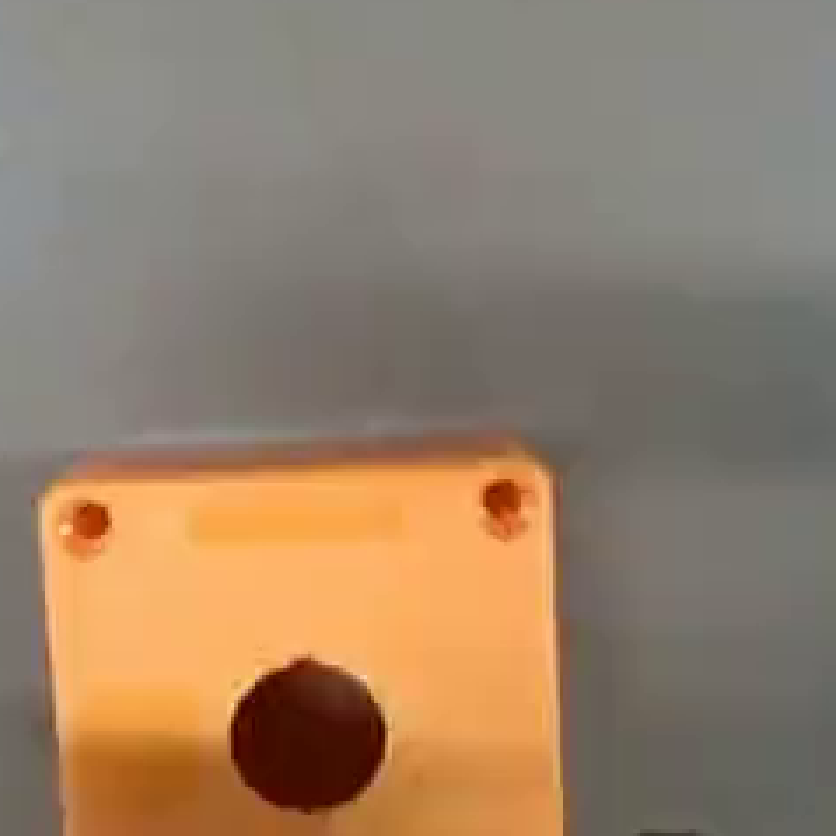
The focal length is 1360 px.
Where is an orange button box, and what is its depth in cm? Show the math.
Position in the image: (306, 715)
Edge pixels: (58, 736), (558, 714)
Size in pixels = sqrt((558 - 58)^2 + (736 - 714)^2) = 500 px
Physical size ≈ 7.1 cm
Distance = focal length * physical size / size in pixels = 1360 * 7.1 / 500 = 19.3 cm
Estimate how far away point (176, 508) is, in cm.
18.9
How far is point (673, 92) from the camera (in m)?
0.21
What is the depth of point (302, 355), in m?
0.22
